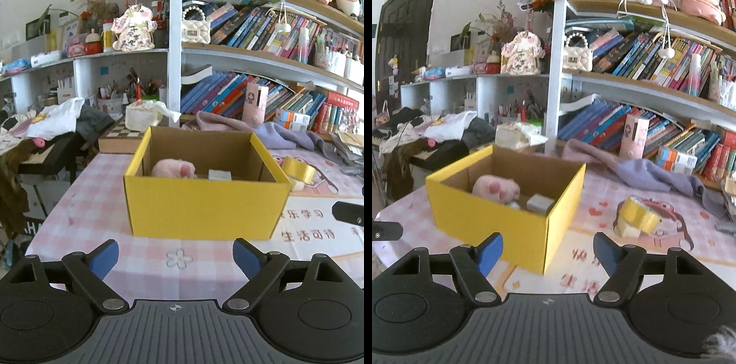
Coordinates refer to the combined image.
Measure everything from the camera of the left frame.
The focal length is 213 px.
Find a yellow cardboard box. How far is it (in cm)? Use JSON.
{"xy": [204, 210], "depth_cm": 30.3}
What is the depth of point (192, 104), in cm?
78.3
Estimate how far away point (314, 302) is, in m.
0.052
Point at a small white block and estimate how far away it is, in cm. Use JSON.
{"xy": [219, 175], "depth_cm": 45.7}
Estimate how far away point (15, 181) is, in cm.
52.9
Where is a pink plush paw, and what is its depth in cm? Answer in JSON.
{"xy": [175, 168], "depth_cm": 38.4}
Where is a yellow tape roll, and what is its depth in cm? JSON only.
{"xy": [297, 171], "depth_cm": 45.5}
